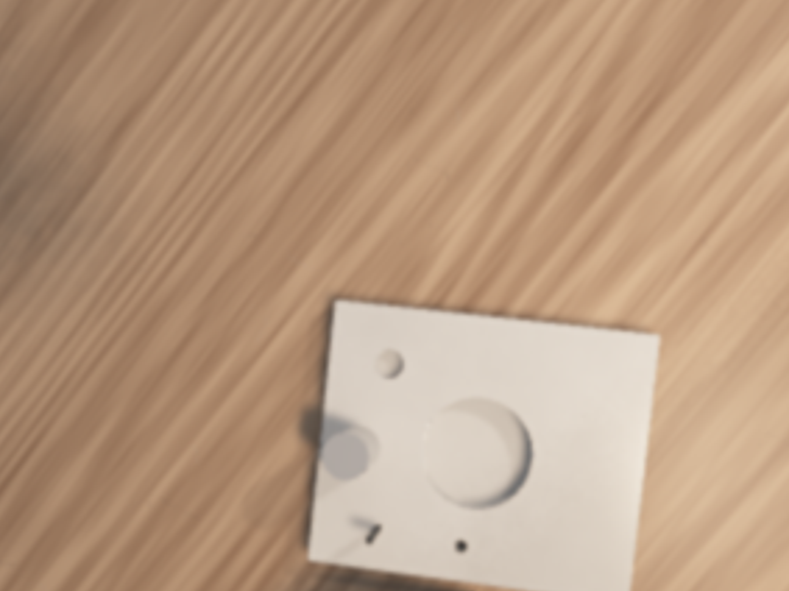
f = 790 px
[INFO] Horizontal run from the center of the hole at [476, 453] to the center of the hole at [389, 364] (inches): 2.3 inches
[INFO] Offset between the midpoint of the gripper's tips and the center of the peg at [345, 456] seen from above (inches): 2.2 inches
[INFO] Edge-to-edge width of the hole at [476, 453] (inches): 2.1 inches
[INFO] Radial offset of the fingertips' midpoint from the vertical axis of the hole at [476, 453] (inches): 0.5 inches
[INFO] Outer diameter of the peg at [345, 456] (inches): 0.8 inches
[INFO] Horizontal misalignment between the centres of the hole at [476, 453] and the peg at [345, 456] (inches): 2.2 inches
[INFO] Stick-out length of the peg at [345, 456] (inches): 1.1 inches
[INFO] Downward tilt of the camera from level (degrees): 81 deg
